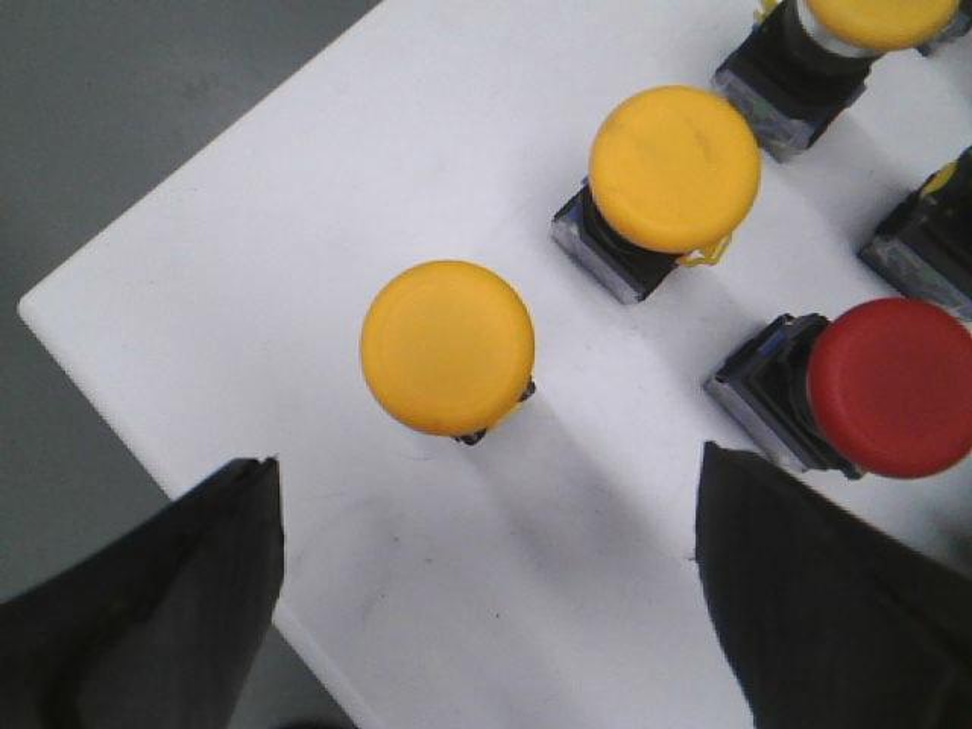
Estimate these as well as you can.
**Wiping the photo from its right edge toward its left edge, which gets reached sooner, the yellow button seen at (x=447, y=334) or the red button seen at (x=892, y=363)? Return JSON.**
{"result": "the red button"}

**To approach the red button seen at (x=892, y=363) from the side away from the yellow button seen at (x=447, y=334), do I come in from the left or right, in the camera view? Return JSON.**
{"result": "right"}

